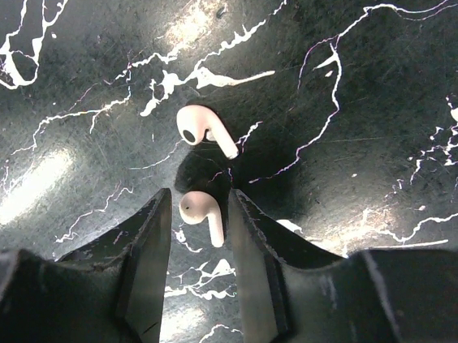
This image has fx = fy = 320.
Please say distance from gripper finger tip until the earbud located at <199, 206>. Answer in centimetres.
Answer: Looks like 0.6 cm.
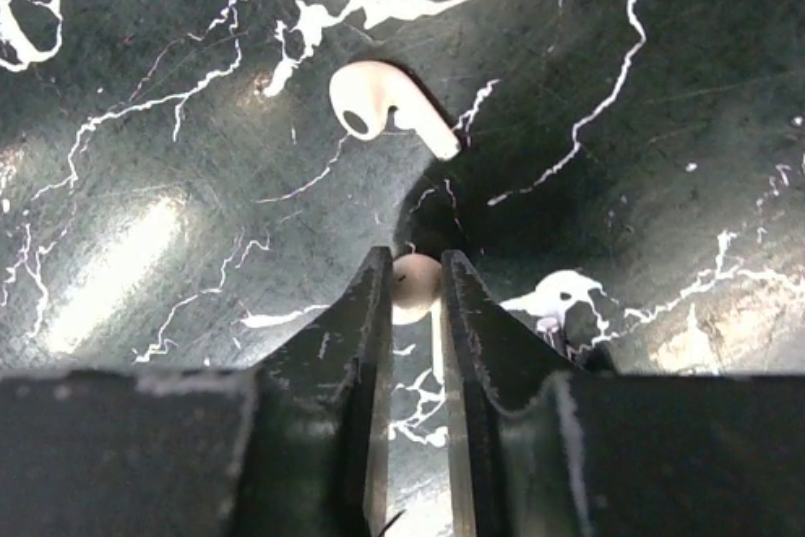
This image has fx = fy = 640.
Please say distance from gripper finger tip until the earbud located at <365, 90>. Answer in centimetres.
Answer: Looks like 4.3 cm.
